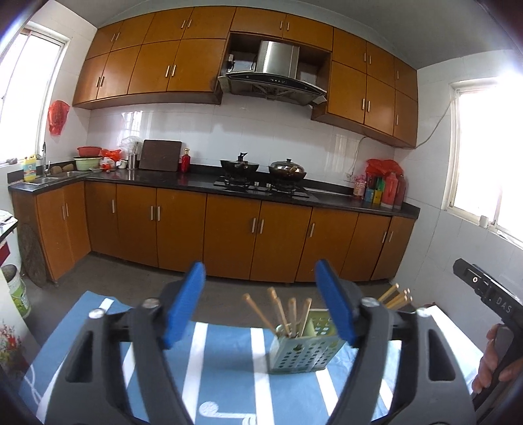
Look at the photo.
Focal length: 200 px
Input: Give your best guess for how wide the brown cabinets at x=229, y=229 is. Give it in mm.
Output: My estimate is 381 mm.
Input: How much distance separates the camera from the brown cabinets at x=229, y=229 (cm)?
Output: Its depth is about 143.2 cm.
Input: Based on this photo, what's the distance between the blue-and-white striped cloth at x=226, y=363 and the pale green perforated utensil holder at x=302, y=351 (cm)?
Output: It's about 16.3 cm.
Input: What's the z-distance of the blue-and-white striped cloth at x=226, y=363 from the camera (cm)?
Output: It's roughly 32.3 cm from the lens.
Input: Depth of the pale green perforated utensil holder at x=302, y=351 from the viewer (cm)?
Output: Roughly 28.7 cm.
